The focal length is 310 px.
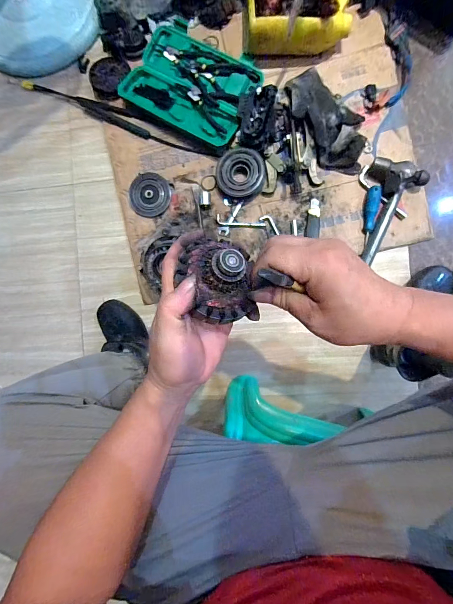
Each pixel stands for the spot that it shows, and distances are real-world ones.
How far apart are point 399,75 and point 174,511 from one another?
0.94 m

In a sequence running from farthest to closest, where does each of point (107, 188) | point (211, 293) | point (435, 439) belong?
point (107, 188) → point (435, 439) → point (211, 293)

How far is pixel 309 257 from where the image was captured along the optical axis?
23.0 cm

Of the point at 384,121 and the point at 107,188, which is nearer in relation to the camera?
the point at 384,121

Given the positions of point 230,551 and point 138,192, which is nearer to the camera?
point 230,551

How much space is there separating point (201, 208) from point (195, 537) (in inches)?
25.04

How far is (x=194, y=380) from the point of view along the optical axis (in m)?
0.29

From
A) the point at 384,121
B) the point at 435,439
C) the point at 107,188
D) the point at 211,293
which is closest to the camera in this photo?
the point at 211,293

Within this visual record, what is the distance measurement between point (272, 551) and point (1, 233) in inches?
37.01

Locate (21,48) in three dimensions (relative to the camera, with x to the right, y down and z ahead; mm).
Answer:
(-535, -664, 820)

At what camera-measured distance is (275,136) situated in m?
0.73

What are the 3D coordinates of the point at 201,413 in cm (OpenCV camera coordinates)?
(-6.2, 27.5, 77.2)

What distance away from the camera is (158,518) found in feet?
1.15

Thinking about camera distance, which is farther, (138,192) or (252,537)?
(138,192)

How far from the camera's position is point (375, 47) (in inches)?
27.96

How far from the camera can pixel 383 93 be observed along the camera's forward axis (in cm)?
70.3

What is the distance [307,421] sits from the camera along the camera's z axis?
22.36 inches

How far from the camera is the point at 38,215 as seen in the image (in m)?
0.82

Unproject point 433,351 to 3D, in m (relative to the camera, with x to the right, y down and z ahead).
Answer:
(0.152, 0.036, 0.230)

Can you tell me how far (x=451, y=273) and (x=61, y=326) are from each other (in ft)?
3.06

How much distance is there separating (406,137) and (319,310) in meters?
0.69

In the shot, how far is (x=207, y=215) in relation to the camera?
0.76m

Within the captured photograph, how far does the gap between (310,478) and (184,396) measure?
0.618ft
